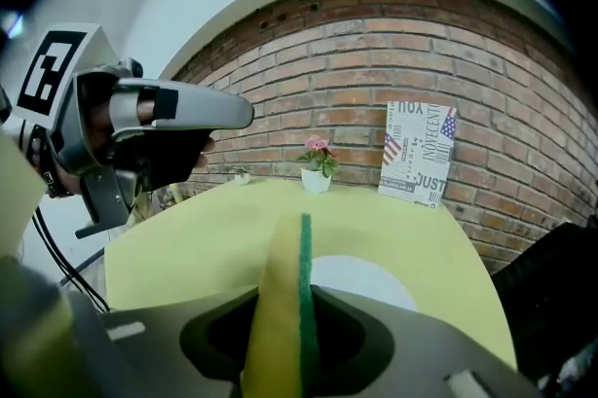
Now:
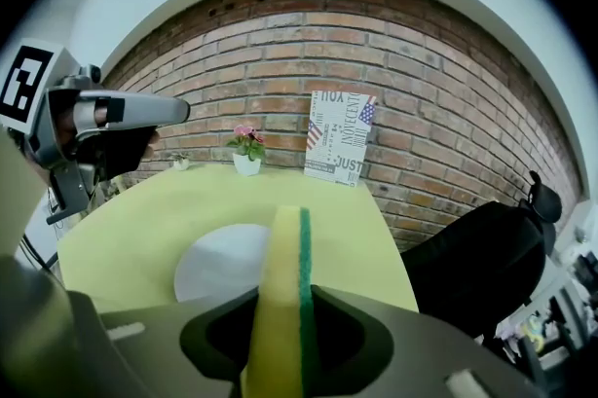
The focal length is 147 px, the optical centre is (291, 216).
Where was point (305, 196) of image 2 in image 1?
[389, 219]
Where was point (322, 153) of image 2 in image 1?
[401, 169]
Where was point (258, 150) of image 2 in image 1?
[332, 165]
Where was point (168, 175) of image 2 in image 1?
[226, 189]
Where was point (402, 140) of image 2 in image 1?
[478, 155]
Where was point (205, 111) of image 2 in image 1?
[267, 125]
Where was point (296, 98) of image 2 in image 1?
[368, 110]
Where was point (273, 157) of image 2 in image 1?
[341, 173]
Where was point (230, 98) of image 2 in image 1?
[294, 111]
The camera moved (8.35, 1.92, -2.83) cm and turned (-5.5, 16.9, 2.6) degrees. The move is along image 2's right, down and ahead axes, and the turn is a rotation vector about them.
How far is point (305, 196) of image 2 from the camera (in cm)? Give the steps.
Same point in image 1: (389, 219)
Lens distortion: too large to triangulate
Depth ≈ 35.1 cm
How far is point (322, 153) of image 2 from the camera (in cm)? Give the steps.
Same point in image 1: (401, 169)
Lens distortion: too large to triangulate
Depth ≈ 40.6 cm
